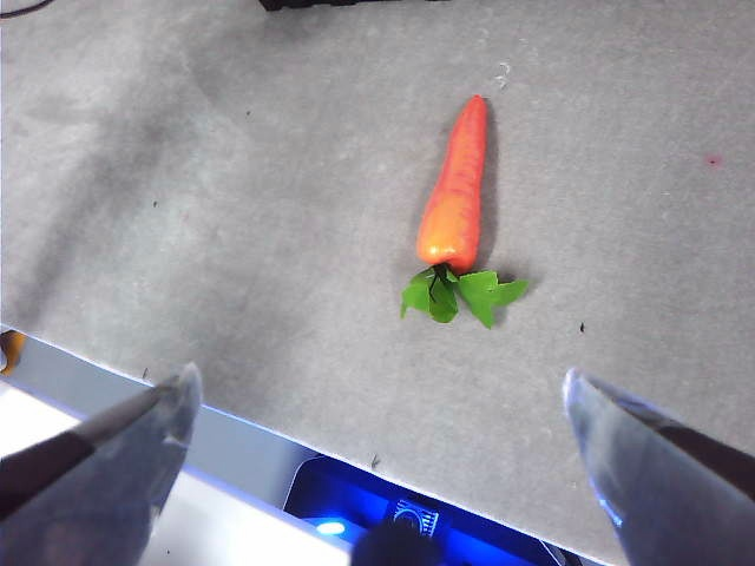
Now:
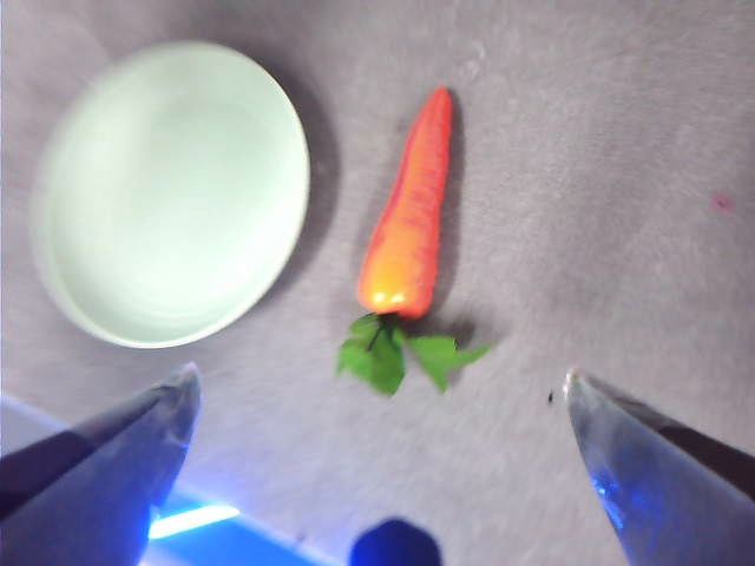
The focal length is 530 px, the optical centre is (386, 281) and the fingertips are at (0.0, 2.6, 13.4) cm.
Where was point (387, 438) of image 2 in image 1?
[445, 373]
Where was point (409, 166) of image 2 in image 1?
[454, 153]
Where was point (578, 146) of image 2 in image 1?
[591, 130]
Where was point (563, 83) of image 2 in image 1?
[575, 84]
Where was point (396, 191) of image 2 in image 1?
[444, 172]
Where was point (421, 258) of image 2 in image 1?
[467, 217]
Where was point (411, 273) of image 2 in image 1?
[459, 229]
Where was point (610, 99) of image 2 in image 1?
[614, 91]
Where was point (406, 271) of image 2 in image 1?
[454, 227]
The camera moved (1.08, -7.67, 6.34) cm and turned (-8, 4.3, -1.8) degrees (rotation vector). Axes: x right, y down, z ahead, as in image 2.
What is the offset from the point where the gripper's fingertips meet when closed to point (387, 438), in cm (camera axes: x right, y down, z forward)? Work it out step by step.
In image 1: (445, 373)
Lens distortion: small
With the camera's turn undone = (445, 373) rotated by (8, -4.3, 1.8) degrees = (403, 299)
Disparity in y = 299 - 438 = -139 px
Pixels from centre = 299 - 281 = 18 px
Depth = (focal length × move down - pixels from centre × move ahead) / disparity = (530 × (-7.67) - 18 × 6.34) / (-139) = (-4065.1 - 114.12) / (-139) = -4179.22 / (-139) = 30.1 cm
Right of the camera = (x - centre x) × depth / focal length = (387 - 386) × 30.1 / 530 = 0.1 cm
Down from the camera = (y - centre y) × depth / focal length = (438 - 281) × 30.1 / 530 = 8.9 cm
From the fingertips = (right, down, depth) - fingertips = (0.1, 8.9, 30.1) - (0.0, 2.6, 13.4) = (0.1, 6.3, 16.7) cm
Is that point where the fingertips would close? no
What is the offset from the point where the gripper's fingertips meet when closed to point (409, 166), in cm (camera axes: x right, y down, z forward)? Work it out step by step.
In image 1: (454, 153)
Lens distortion: small
With the camera's turn undone = (454, 153) rotated by (8, -4.3, 1.8) degrees = (421, 74)
Disparity in y = 74 - 166 = -92 px
Pixels from centre = 74 - 281 = -207 px
Depth = (focal length × move down - pixels from centre × move ahead) / disparity = (530 × (-7.67) - (-207) × 6.34) / (-92) = (-4065.1 - (-1312.38)) / (-92) = -2752.72 / (-92) = 29.9 cm
Right of the camera = (x - centre x) × depth / focal length = (409 - 386) × 29.9 / 530 = 1.3 cm
Down from the camera = (y - centre y) × depth / focal length = (166 - 281) × 29.9 / 530 = -6.5 cm
From the fingertips = (right, down, depth) - fingertips = (1.3, -6.5, 29.9) - (0.0, 2.6, 13.4) = (1.3, -9.1, 16.5) cm
Is that point where the fingertips would close? no
